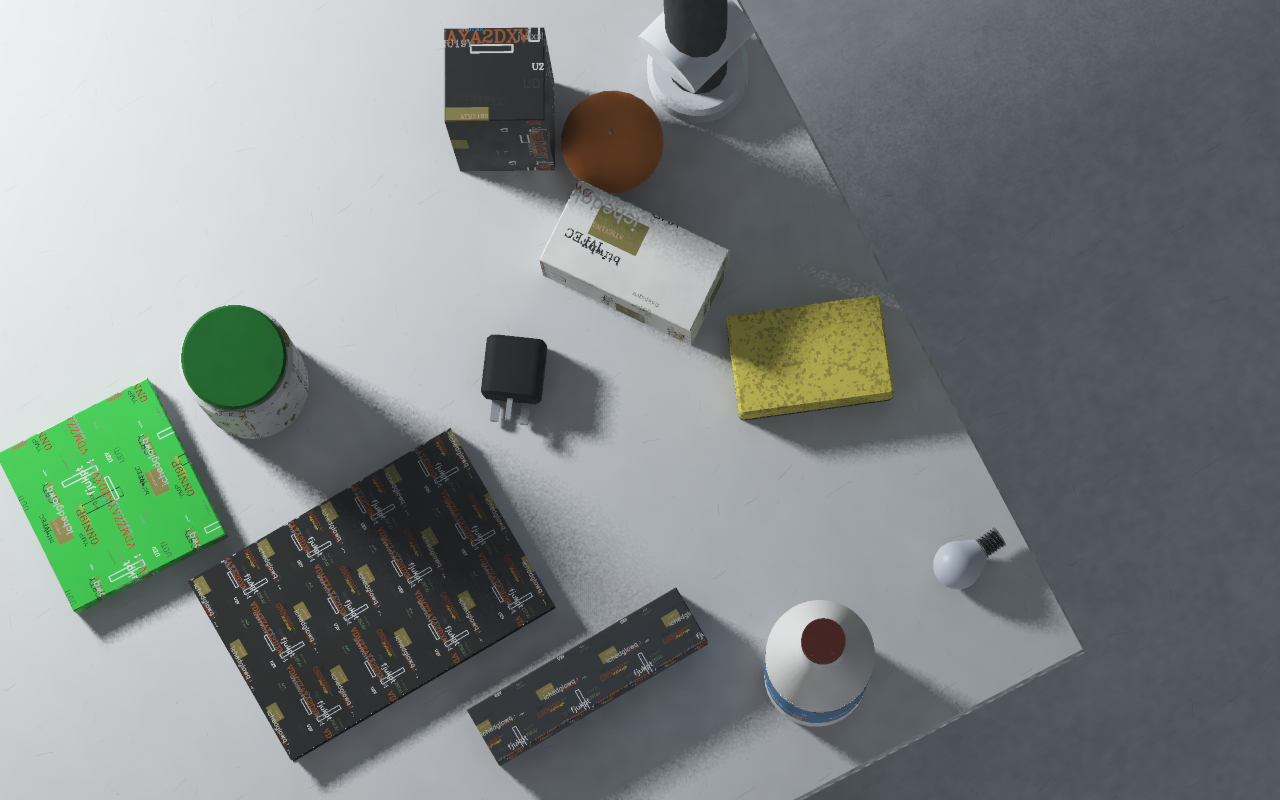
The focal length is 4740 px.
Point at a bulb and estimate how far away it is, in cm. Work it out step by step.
Pixel: (965, 559)
Endpoints: (940, 581), (993, 528)
Apparent size = √((993 − 940)² + (581 − 528)²) = 75 px
Real size ≈ 5.6 cm
Distance = focal length × real size / apparent size = 4740 × 5.6 / 75 = 353.9 cm
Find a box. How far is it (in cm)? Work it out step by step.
Pixel: (635, 262)
Endpoints: (556, 225), (713, 299)
Apparent size = √((713 − 556)² + (299 − 225)²) = 174 px
Real size ≈ 12.6 cm
Distance = focal length × real size / apparent size = 4740 × 12.6 / 174 = 343.2 cm
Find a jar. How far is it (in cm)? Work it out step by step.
Pixel: (244, 371)
Endpoints: (197, 402), (290, 340)
Apparent size = √((290 − 197)² + (402 − 340)²) = 112 px
Real size ≈ 8.0 cm
Distance = focal length × real size / apparent size = 4740 × 8.0 / 112 = 338.6 cm
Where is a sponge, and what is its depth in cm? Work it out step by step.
Pixel: (810, 357)
Endpoints: (732, 368), (887, 347)
Apparent size = √((887 − 732)² + (368 − 347)²) = 156 px
Real size ≈ 11.5 cm
Distance = focal length × real size / apparent size = 4740 × 11.5 / 156 = 349.4 cm
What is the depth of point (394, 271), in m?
3.527
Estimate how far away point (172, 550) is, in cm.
348.1
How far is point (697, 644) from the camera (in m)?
3.446
